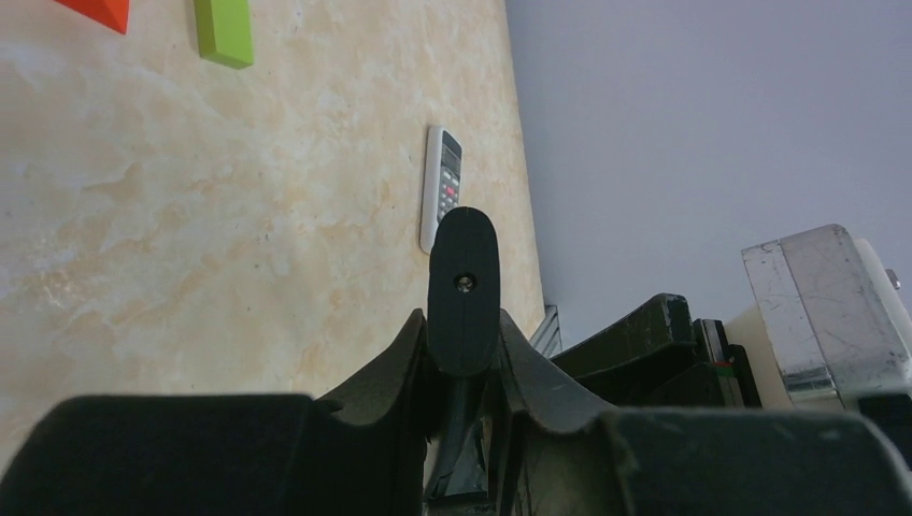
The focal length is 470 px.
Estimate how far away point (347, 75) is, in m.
0.367
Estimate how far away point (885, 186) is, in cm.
64.7
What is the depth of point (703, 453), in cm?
3.3
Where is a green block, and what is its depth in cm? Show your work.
Pixel: (216, 24)
Edges: (198, 36), (250, 31)
Apparent size = √((250 − 198)² + (36 − 31)²) = 52 px
Real size ≈ 2.8 cm
Depth = focal length × real size ÷ apparent size = 470 × 2.8 ÷ 52 = 25.3 cm
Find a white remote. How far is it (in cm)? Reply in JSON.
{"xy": [444, 149], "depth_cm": 47.6}
